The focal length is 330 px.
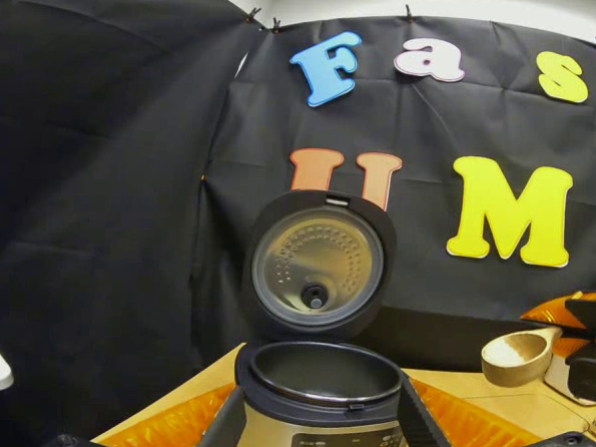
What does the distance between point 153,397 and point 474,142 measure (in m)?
1.217

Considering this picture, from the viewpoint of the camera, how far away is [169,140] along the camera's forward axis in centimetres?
84.7

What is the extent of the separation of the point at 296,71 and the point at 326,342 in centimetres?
97.1

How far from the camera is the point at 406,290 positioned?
0.693 meters

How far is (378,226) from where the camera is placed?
1.340ft

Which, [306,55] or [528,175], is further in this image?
[306,55]

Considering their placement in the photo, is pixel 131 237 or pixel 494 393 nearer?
pixel 494 393

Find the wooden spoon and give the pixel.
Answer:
[518,356]

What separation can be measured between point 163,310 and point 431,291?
0.714 m

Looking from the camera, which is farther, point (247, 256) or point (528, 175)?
point (528, 175)

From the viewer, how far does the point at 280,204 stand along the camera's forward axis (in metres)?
0.390

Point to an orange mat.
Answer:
(169, 428)

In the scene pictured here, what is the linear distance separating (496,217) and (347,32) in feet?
2.824

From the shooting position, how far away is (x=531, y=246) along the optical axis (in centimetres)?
59.0

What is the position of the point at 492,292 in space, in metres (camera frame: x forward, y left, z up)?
(0.619, -0.450, -0.172)

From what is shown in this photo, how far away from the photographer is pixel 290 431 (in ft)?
0.692

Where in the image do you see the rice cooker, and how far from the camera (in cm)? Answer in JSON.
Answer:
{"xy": [320, 412], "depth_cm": 22.9}

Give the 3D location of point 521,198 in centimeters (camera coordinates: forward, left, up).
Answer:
(61.4, -52.2, 8.1)

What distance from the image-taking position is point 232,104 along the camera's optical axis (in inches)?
38.39

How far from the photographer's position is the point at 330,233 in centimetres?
41.5
